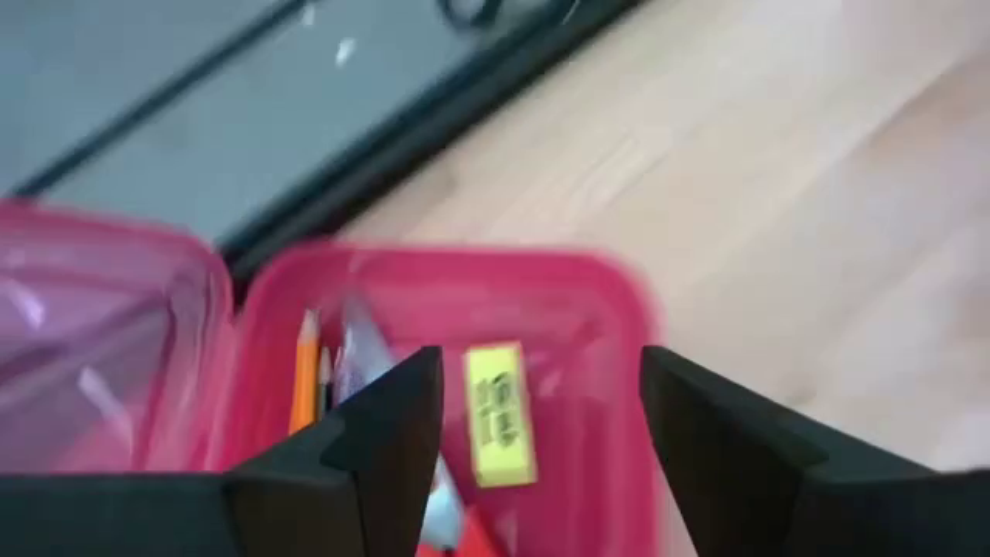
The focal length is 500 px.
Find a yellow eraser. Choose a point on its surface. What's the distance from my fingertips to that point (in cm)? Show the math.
Where the fingertips would meet: at (545, 370), depth ~ 11.0 cm
Yellow eraser: at (503, 458), depth ~ 18.0 cm
Ahead = object depth - fingertip depth = 18.0 - 11.0 = 7.0 cm
Right of the fingertips ~ -0.8 cm
Down from the fingertips ~ 4.4 cm
Straight-line distance = sqrt(ahead**2 + right**2 + down**2) = sqrt(7.0**2 + (-0.8)**2 + 4.4**2) = 8.3 cm
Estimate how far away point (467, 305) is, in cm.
20.0
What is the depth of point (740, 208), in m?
0.206
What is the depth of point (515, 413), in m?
0.184
